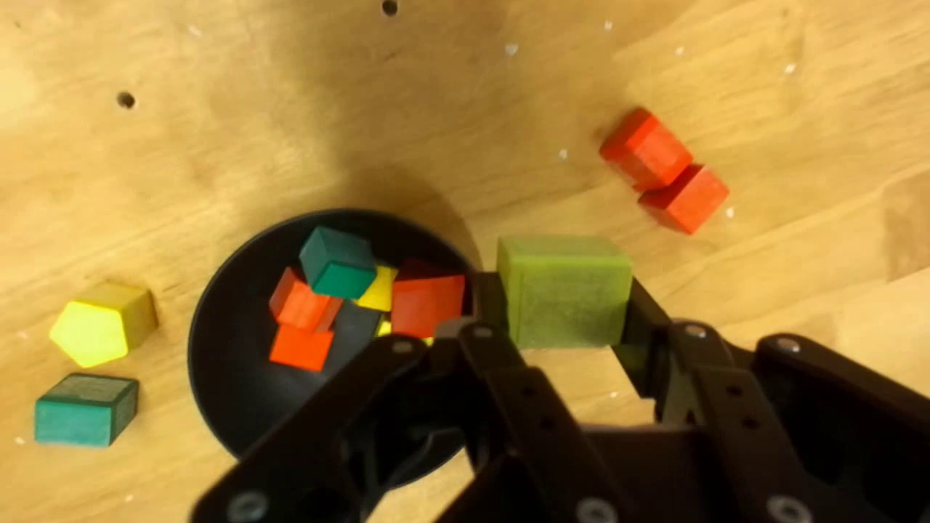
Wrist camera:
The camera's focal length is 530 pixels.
Question: Depth estimate for the yellow block at (106, 323), please.
Answer: 0.294m

Question: Which would the camera see as farther away: the yellow cube at (375, 288) or the green cube at (564, 290)?
Answer: the yellow cube

Question: What does the teal cube at (338, 264) measure across?
Answer: 0.045m

